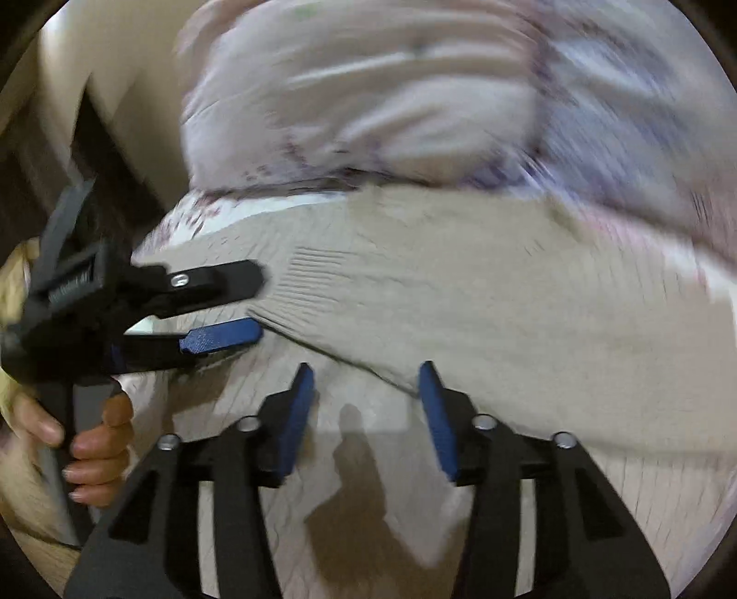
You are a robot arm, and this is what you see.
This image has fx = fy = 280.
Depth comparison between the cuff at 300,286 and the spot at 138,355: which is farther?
cuff at 300,286
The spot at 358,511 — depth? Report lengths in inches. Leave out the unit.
4.5
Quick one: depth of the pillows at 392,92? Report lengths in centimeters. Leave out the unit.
20.0
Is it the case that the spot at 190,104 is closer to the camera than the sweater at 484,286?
nope
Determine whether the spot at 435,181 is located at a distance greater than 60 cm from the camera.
nope
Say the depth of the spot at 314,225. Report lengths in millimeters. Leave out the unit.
261
